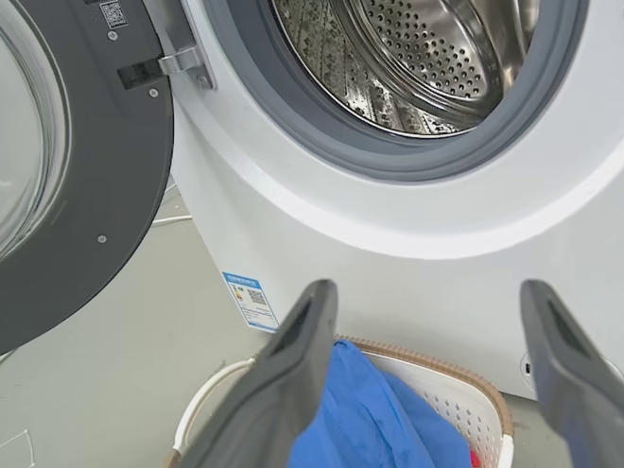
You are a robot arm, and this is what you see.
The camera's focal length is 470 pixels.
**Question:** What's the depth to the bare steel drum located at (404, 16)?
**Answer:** 758 mm.

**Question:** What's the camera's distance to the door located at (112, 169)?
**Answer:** 499 mm.

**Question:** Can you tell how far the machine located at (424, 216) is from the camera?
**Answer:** 469 mm.

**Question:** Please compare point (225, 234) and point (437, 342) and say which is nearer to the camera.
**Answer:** Point (437, 342).

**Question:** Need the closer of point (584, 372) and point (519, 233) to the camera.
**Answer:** Point (584, 372).

